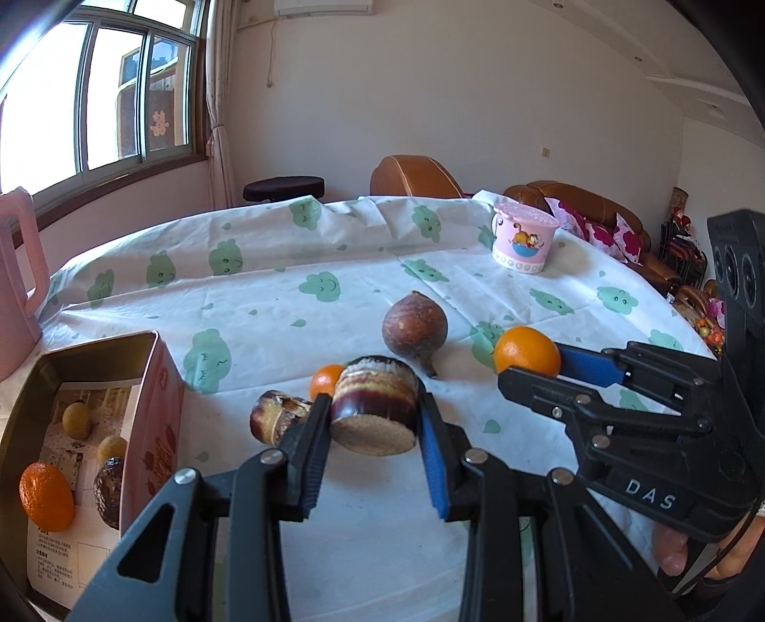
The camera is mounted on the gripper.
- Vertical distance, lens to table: 0.152 m.
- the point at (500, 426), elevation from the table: 0.000 m.
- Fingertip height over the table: 0.046 m.
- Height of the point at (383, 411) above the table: 0.071 m.
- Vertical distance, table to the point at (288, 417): 0.029 m.
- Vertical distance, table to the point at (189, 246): 0.035 m.
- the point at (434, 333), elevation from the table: 0.029 m.
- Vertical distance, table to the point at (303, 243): 0.020 m.
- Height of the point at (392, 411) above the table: 0.070 m.
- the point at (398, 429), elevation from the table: 0.065 m.
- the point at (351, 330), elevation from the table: 0.000 m.
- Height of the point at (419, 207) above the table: 0.050 m.
